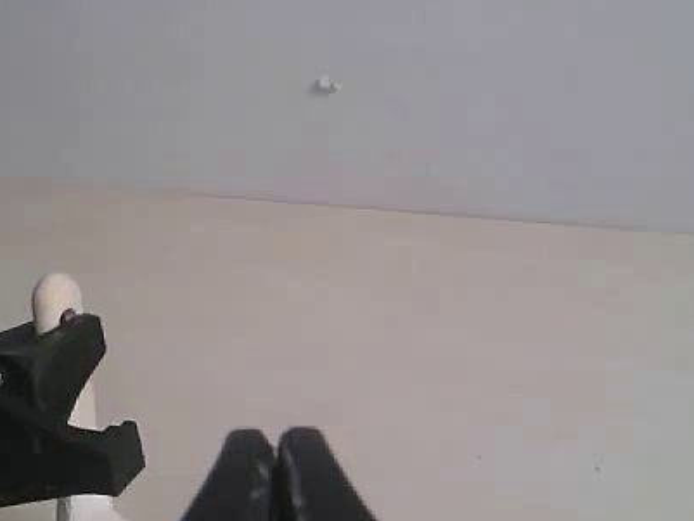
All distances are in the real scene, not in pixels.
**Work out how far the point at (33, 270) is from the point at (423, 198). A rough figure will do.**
14 inches

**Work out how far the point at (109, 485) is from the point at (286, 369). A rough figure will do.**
11 inches

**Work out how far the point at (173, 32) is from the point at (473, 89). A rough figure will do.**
11 inches

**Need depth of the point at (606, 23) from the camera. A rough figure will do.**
24 inches

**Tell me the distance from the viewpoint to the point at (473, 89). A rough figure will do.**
27 inches

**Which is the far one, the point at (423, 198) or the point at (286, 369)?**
the point at (423, 198)

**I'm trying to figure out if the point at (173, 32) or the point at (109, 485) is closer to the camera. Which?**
the point at (109, 485)

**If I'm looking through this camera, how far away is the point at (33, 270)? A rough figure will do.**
31 inches

